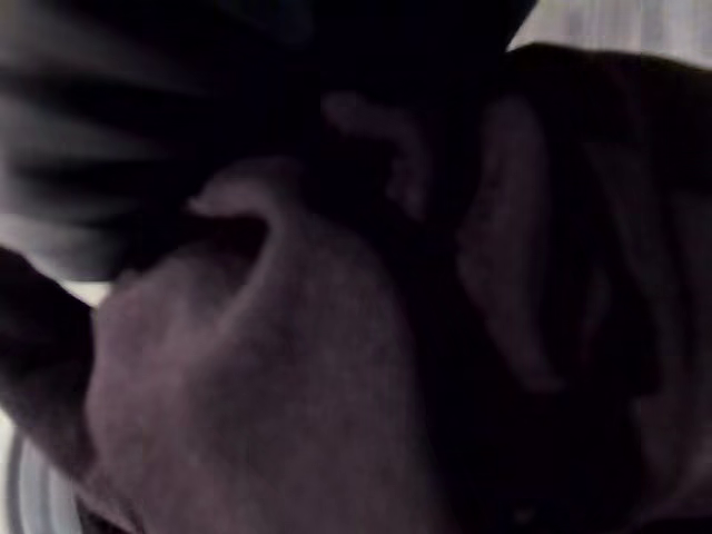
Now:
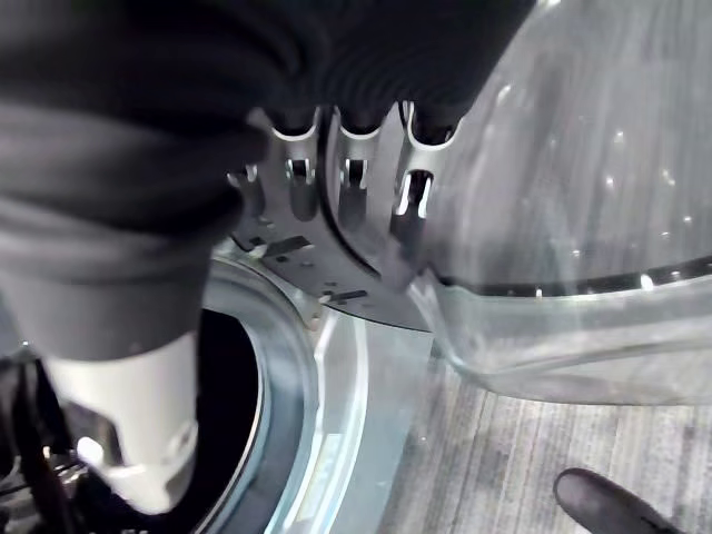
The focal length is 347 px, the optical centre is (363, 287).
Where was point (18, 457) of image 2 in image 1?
out of view
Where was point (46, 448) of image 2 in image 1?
out of view
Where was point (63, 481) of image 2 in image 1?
out of view
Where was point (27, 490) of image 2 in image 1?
out of view
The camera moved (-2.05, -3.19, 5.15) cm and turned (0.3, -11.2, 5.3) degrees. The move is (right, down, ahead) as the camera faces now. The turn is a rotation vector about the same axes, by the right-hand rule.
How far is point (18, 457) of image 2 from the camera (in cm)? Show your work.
In image 1: out of view, so can't triangulate
Depth by eye ~ 53.3 cm
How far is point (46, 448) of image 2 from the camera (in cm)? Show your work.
In image 1: out of view, so can't triangulate
Depth by eye ~ 55.8 cm
